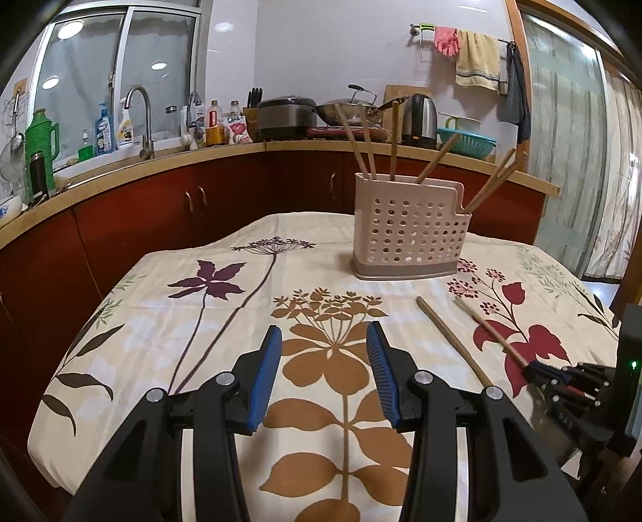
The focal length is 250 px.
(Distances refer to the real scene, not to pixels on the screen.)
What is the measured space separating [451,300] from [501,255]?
0.264 meters

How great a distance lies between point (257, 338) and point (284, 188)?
2.802ft

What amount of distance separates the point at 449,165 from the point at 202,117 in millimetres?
1201

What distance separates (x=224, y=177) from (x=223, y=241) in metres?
0.368

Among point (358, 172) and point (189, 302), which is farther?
point (358, 172)

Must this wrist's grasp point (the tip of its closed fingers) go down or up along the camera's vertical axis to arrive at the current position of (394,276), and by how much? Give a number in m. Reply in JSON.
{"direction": "up", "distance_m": 0.025}

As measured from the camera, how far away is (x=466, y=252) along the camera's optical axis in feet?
1.477

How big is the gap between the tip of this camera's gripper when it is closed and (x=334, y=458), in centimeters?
10.9

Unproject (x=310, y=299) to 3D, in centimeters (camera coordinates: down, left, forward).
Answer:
(3.8, 1.6, 31.8)

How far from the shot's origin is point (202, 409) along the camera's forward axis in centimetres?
6.0

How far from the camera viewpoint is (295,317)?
11.29 inches

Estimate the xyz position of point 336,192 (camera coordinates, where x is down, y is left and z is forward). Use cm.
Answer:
(-29.1, -5.1, 89.1)

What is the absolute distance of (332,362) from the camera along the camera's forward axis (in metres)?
0.230

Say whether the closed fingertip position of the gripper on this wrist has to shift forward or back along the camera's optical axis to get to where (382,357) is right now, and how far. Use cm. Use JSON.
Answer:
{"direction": "back", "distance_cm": 3.8}

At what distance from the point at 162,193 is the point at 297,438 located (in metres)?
0.714

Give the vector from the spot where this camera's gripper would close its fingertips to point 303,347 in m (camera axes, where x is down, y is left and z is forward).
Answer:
(0.046, 0.019, 0.115)

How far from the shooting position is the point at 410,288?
34.1 cm

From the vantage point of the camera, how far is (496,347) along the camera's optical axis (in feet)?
0.751

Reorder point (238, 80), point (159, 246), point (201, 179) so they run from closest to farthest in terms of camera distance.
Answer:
point (159, 246), point (201, 179), point (238, 80)

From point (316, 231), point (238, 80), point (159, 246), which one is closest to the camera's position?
point (316, 231)

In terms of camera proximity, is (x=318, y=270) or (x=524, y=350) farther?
(x=318, y=270)

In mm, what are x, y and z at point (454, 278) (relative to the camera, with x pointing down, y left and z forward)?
(15, -217, 365)

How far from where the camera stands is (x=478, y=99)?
0.845 m

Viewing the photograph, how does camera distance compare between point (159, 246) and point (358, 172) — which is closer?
point (159, 246)

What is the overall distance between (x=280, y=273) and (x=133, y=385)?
0.858 ft

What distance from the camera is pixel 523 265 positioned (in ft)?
1.344

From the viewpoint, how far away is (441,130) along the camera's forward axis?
0.846 meters
